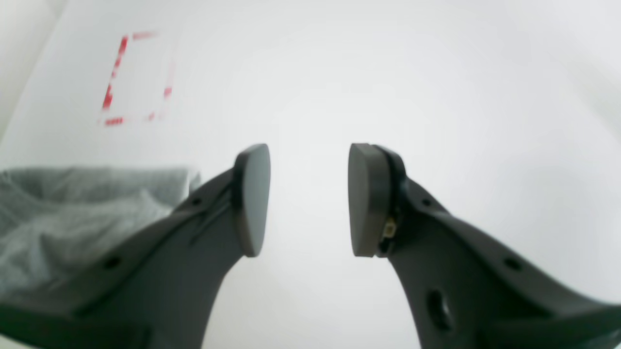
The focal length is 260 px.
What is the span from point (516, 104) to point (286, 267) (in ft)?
0.883

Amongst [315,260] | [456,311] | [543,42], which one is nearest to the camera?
[456,311]

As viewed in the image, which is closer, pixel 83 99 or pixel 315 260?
pixel 315 260

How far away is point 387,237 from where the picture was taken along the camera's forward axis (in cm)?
9.1

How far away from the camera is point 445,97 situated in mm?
271

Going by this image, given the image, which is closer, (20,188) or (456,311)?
(456,311)

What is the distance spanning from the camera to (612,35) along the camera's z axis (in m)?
0.282

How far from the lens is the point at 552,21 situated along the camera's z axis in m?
0.304

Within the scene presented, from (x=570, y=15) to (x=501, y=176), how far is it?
24.9 centimetres

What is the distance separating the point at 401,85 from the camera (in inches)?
11.21

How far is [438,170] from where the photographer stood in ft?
0.787

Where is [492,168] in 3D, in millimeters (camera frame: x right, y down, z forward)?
(159, -8, 236)

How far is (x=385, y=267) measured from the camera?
0.205m

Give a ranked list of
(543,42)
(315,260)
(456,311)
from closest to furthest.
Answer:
1. (456,311)
2. (315,260)
3. (543,42)

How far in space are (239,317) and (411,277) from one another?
16.5 centimetres

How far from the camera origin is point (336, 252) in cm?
21.4

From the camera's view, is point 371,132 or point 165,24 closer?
point 371,132

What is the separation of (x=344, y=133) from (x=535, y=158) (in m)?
0.173

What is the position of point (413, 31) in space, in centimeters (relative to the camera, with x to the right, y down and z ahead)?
(11.9, -17.8, 32.0)

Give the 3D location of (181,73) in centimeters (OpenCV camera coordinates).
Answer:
(-16.9, -13.0, 33.0)

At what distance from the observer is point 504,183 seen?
22.8cm

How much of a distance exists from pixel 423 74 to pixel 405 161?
0.110 metres

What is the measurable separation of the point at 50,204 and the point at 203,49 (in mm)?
246
